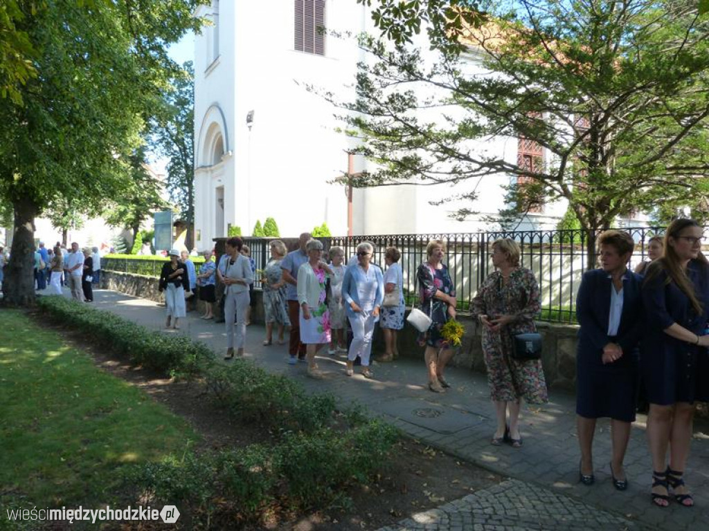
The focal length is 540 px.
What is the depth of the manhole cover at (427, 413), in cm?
597.3
